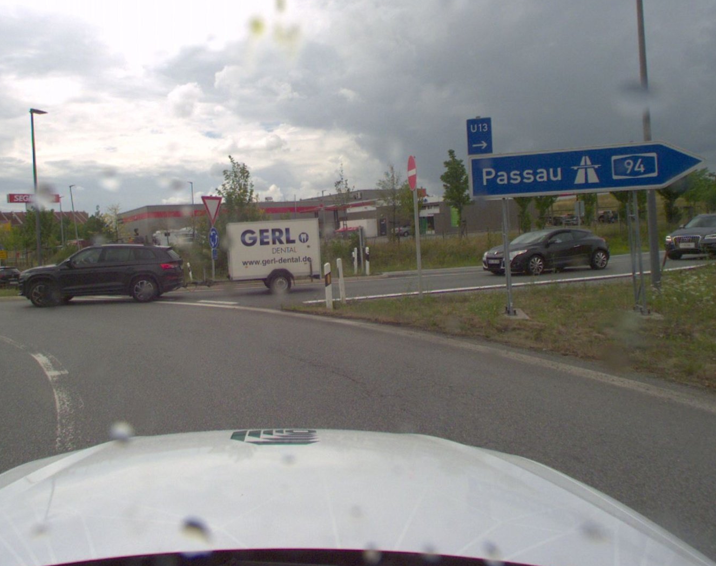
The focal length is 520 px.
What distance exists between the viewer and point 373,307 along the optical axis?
10561 mm

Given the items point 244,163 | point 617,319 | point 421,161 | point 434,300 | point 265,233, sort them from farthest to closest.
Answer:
point 244,163 → point 265,233 → point 434,300 → point 421,161 → point 617,319

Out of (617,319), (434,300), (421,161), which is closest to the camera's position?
(617,319)

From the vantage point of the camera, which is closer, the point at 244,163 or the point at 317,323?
the point at 317,323

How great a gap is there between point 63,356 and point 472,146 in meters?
7.40

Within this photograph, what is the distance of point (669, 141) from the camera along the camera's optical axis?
9299 millimetres

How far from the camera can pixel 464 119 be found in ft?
30.8

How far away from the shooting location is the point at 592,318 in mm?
9167

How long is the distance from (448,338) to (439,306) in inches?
106

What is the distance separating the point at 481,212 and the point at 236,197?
41815mm

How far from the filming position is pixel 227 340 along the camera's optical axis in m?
7.79

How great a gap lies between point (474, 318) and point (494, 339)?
1.64 meters

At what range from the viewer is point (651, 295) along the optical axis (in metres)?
11.2

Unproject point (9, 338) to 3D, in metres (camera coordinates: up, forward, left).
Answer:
(-0.98, 8.13, 5.91)

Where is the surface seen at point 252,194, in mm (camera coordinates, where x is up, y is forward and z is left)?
(5582, 32457, 6846)

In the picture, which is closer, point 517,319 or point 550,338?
point 550,338

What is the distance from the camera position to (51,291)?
13.2m

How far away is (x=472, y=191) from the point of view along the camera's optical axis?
378 inches

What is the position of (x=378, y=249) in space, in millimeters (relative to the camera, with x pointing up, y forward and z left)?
(2081, 33070, -992)

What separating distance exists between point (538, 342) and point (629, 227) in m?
38.1

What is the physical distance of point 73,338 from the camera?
794 cm

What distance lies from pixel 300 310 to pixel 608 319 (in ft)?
17.7

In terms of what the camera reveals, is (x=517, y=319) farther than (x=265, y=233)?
No
